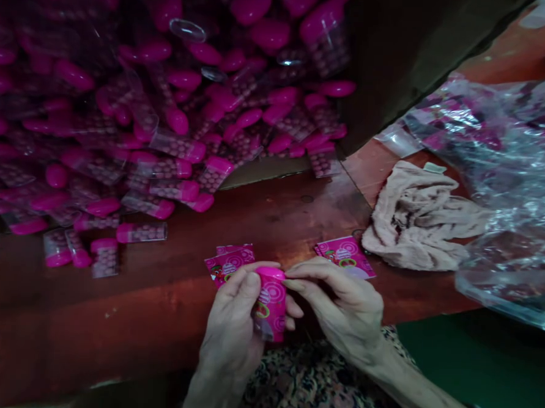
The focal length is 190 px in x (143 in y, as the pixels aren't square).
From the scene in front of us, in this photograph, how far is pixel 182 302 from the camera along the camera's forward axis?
0.232 metres

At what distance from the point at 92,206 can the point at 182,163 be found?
14.6 centimetres

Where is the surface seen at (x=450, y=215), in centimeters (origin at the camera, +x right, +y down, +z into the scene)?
(19.4, 1.8, 26.3)

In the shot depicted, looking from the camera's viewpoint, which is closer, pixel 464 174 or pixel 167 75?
pixel 167 75

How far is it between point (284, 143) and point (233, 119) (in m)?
0.089

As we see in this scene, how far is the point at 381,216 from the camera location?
0.291 metres

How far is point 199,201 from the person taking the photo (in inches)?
10.51

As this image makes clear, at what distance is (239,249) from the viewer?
0.261m

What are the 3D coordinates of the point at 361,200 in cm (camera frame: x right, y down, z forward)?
(12.2, -0.7, 30.9)

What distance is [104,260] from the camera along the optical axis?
228 mm

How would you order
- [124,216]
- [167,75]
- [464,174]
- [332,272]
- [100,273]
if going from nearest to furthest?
[332,272], [167,75], [100,273], [124,216], [464,174]

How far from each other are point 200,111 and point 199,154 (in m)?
0.083

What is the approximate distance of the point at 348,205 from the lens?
1.000 ft

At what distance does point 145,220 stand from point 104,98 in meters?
0.211

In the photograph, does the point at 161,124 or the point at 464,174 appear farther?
the point at 464,174

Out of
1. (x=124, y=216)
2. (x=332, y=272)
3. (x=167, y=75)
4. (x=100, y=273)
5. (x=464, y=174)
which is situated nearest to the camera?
(x=332, y=272)

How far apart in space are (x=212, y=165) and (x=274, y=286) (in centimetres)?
20.8

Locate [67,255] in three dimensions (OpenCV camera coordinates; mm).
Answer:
(-292, 100, 222)

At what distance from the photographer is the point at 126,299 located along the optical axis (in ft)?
0.723

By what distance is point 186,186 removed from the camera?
0.245m

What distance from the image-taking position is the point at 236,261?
0.838ft

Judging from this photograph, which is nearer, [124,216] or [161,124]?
[161,124]

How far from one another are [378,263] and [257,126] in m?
0.303
